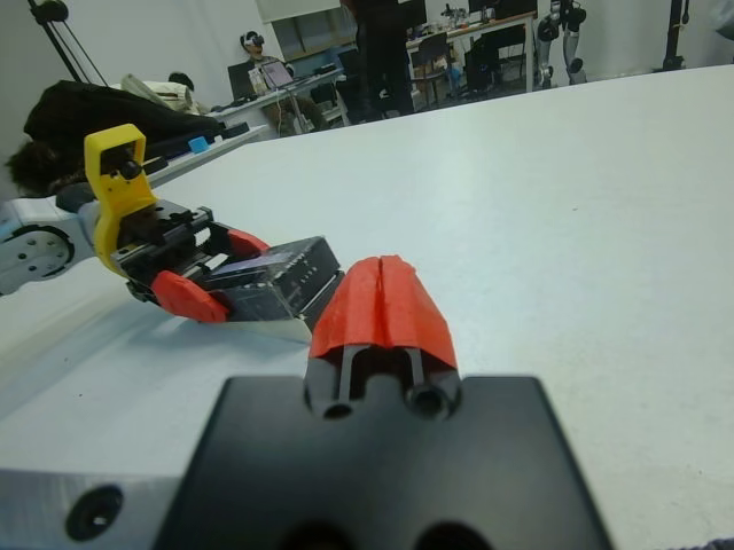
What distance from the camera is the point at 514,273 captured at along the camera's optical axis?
20.9 cm

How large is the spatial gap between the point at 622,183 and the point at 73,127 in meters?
1.515

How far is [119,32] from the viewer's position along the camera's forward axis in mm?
2284

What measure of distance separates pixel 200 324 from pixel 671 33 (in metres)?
3.217

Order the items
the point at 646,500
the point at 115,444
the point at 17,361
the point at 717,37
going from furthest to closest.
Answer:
1. the point at 717,37
2. the point at 17,361
3. the point at 115,444
4. the point at 646,500

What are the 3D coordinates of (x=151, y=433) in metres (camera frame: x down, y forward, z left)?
(0.072, 0.179, 0.119)

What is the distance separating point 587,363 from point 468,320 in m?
0.059

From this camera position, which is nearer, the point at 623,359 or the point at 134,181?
the point at 623,359

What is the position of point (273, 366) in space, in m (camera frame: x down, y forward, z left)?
(0.040, 0.198, 0.060)

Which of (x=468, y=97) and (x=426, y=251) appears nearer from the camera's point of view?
(x=426, y=251)

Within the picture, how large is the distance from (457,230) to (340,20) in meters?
4.462

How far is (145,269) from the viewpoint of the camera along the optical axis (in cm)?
24.4

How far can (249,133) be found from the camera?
3.852 ft

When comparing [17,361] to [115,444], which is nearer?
[115,444]

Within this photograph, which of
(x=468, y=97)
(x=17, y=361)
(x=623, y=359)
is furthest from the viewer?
(x=468, y=97)

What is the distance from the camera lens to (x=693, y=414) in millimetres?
118

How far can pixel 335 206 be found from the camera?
0.387 m

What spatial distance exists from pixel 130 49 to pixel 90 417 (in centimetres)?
321.7

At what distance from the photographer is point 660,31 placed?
2290 mm

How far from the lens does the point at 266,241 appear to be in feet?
1.163

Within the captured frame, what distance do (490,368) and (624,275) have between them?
0.318 ft

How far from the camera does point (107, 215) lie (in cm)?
24.7

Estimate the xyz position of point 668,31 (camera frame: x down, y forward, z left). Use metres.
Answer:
(-1.817, 2.243, -1.984)
